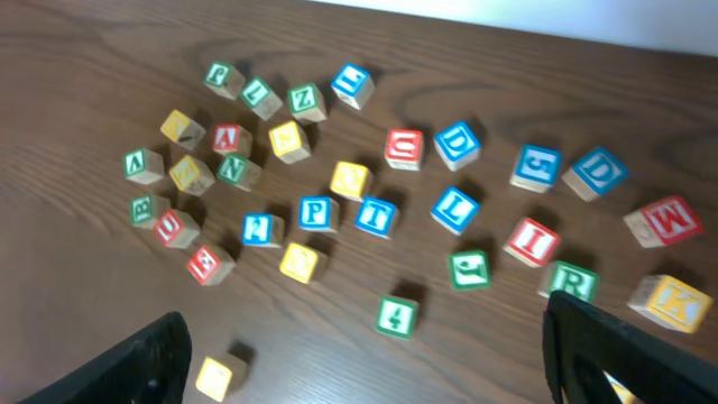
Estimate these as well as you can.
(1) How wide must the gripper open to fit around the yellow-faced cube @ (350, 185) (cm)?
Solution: roughly 3.7 cm
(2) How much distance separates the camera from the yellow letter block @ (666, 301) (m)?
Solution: roughly 0.262 m
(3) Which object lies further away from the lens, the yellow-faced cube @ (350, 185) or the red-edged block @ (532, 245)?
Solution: the yellow-faced cube
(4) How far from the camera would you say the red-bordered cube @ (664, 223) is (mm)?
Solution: roughly 273 mm
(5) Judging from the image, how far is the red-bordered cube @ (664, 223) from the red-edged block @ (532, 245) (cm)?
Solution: roughly 9.5 cm
